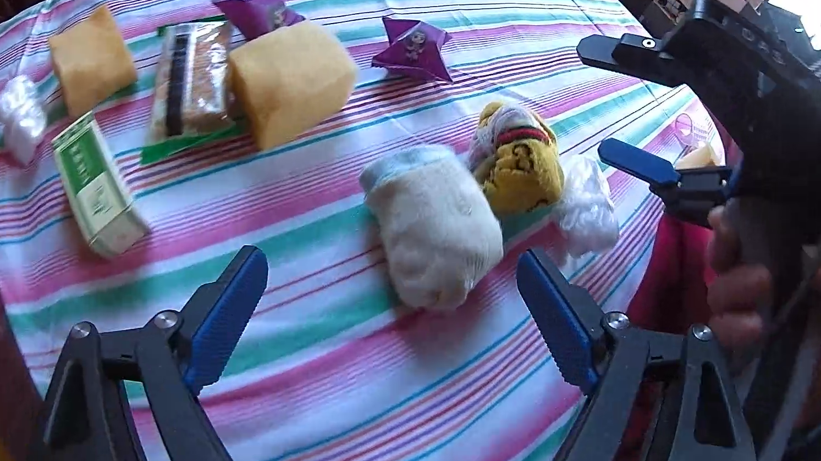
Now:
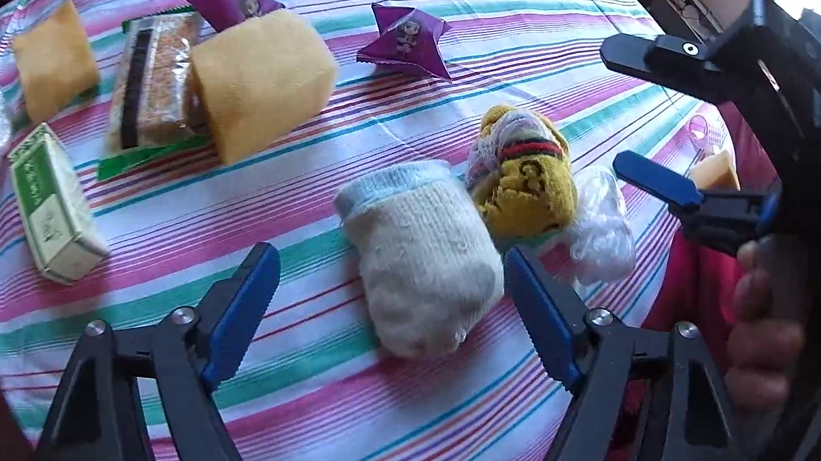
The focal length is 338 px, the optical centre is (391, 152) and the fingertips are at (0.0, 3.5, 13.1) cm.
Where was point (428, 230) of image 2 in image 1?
[439, 196]
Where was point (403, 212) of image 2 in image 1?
[418, 182]
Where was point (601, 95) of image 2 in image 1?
[588, 97]
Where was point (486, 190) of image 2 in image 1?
[485, 171]
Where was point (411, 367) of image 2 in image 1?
[428, 318]
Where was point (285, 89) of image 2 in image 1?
[314, 87]
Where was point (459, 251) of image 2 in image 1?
[465, 213]
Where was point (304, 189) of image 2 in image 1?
[332, 172]
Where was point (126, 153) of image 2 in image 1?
[169, 140]
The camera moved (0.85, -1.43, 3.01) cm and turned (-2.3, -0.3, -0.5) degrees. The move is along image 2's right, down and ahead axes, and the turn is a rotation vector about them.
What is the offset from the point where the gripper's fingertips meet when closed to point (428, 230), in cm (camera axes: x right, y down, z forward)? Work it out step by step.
Same point in image 1: (439, 196)
Lens distortion: small
Corrected for the turn = (439, 196) rotated by (2.3, 0.3, 0.5) degrees = (440, 183)
Shift in y = 183 − 230 = -47 px
Pixels from centre = 183 − 152 = 31 px
Depth = (focal length × move down − pixels from centre × move ahead) / shift = (338 × (-1.43) − 31 × 3.01) / (-47) = (-483.34 − 93.31) / (-47) = -576.65 / (-47) = 12.3 cm
Right of the camera = (x − centre x) × depth / focal length = (428 − 391) × 12.3 / 338 = 1.3 cm
Down from the camera = (y − centre y) × depth / focal length = (230 − 152) × 12.3 / 338 = 2.8 cm
From the fingertips = (right, down, depth) − fingertips = (1.3, 2.8, 12.3) − (0.0, 3.5, 13.1) = (1.3, -0.7, -0.8) cm
Would closing now pinch that exact spot? yes
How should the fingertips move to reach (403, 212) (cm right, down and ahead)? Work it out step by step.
Same point in image 1: (418, 182)
Lens distortion: small
Corrected for the turn = (418, 182) rotated by (2.3, 0.3, 0.5) degrees = (420, 169)
Shift in y = 169 − 212 = -43 px
Pixels from centre = 169 − 152 = 17 px
Depth = (focal length × move down − pixels from centre × move ahead) / shift = (338 × (-1.43) − 17 × 3.01) / (-43) = (-483.34 − 51.17) / (-43) = -534.51 / (-43) = 12.4 cm
Right of the camera = (x − centre x) × depth / focal length = (403 − 391) × 12.4 / 338 = 0.4 cm
Down from the camera = (y − centre y) × depth / focal length = (212 − 152) × 12.4 / 338 = 2.2 cm
From the fingertips = (right, down, depth) − fingertips = (0.4, 2.2, 12.4) − (0.0, 3.5, 13.1) = (0.4, -1.3, -0.7) cm
Would closing now pinch that exact spot? maybe
